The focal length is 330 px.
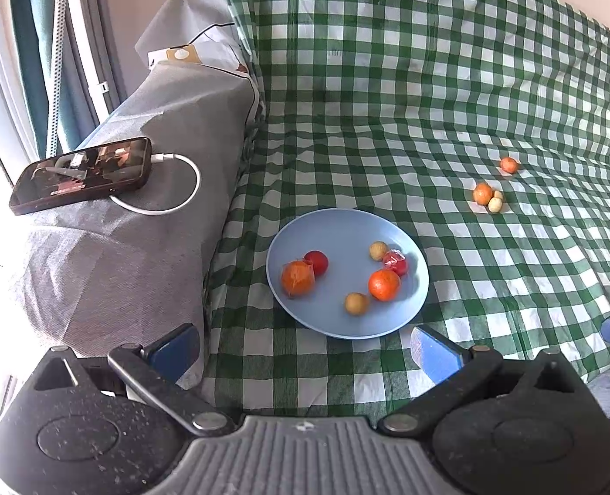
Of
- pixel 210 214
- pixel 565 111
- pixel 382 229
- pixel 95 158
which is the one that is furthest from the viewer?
pixel 565 111

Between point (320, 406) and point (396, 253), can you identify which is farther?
point (396, 253)

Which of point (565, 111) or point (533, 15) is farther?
point (565, 111)

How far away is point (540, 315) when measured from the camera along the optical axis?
14.20 inches

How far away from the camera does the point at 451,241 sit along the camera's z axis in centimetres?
45.5

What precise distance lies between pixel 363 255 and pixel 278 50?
0.470 meters

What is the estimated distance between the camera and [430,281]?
1.324 feet

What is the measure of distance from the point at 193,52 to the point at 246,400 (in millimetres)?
619

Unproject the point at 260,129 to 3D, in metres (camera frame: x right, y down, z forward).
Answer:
(-0.092, -0.244, 0.637)

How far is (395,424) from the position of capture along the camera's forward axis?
2.34 inches

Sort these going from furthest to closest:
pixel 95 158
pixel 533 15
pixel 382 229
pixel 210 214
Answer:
pixel 533 15
pixel 382 229
pixel 210 214
pixel 95 158

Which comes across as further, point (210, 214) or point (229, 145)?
point (229, 145)

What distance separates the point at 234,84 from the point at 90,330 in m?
0.434

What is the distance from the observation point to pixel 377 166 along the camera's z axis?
0.568 meters

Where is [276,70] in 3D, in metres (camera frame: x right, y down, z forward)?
(-0.061, -0.371, 0.612)

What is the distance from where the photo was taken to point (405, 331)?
354mm

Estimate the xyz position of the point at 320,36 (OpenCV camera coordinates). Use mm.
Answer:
(32, -435, 572)

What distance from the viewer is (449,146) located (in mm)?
629

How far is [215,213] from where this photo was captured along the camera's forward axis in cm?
37.1

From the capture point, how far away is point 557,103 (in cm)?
62.2

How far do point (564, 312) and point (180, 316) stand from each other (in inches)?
19.83

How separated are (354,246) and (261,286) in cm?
13.5

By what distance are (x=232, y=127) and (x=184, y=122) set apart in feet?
0.381
